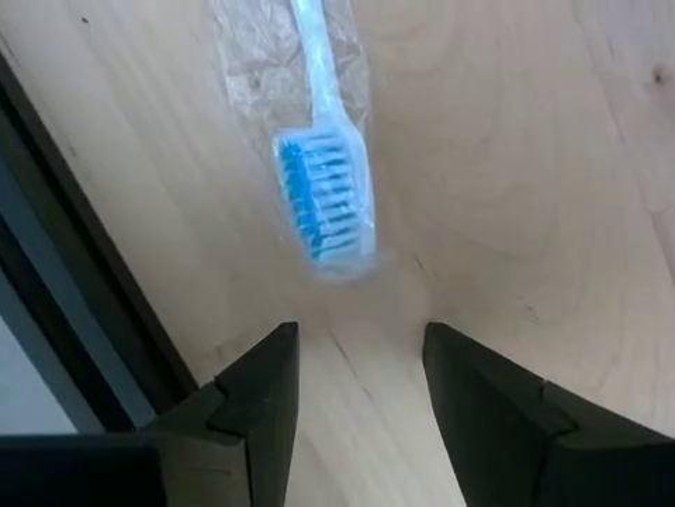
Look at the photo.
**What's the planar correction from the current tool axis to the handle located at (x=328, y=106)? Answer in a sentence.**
The gripper should go 8 mm to the left and 53 mm up.

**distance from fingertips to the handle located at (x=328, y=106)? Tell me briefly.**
I'd put it at 54 mm.

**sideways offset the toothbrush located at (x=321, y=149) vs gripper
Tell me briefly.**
Best guess: 9 mm to the left.

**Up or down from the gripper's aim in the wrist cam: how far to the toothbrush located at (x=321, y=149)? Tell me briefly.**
Approximately 44 mm up.

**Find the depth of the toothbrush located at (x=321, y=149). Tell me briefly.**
Somewhere near 93 mm.

